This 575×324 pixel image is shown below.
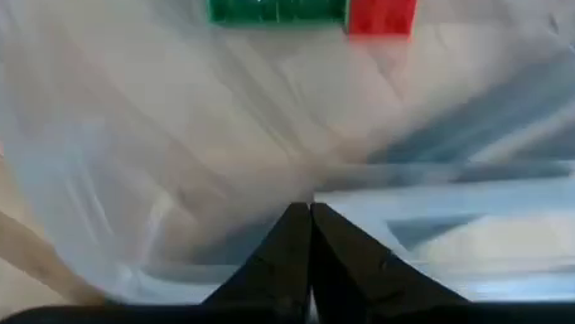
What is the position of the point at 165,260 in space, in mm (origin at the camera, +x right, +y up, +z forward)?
(-97, -78, 323)

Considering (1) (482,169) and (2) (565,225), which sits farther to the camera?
(2) (565,225)

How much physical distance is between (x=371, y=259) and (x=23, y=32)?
0.224 metres

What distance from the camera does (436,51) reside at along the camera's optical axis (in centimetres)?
23.0

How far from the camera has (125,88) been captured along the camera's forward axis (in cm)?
23.3

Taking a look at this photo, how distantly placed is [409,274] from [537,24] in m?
0.215

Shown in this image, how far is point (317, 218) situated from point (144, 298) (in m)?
0.295

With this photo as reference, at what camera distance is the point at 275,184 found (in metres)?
0.283

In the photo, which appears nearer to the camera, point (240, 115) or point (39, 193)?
point (240, 115)

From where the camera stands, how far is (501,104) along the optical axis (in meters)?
0.252

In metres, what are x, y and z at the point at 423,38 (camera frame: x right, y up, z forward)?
(0.074, 0.068, 0.225)

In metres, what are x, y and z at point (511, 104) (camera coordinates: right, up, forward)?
(0.136, 0.036, 0.252)

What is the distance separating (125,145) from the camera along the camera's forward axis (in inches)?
10.11

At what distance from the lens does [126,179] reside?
0.897ft

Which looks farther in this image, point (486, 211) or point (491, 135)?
point (486, 211)

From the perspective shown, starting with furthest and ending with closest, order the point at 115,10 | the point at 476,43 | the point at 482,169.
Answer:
1. the point at 482,169
2. the point at 476,43
3. the point at 115,10

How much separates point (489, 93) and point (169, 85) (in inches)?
7.50

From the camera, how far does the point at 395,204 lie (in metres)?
0.298

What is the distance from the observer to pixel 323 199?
0.951ft

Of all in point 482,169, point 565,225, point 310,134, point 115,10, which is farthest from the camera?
point 565,225

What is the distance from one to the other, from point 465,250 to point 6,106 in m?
0.339

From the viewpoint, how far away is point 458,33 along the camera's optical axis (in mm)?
224

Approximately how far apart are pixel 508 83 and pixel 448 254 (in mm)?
150
